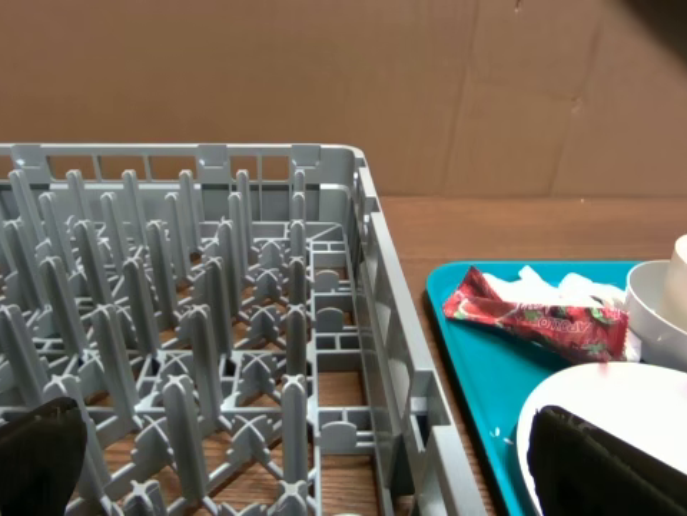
Which side of the photo is the red snack wrapper not on, left or right?
Answer:
left
If I push the red snack wrapper from its left side, will it move toward the centre or away from the centre of the photo?
Answer:
away from the centre
From the middle of the image, which direction, left or right, should a sideways sweep go so that it reaches the border having never met the grey-white bowl seen at (674, 350)?
Answer:
left
After a left-right mirror of this image, would the part of the grey-white bowl seen at (674, 350) sit in the right or left half?
Answer:
left
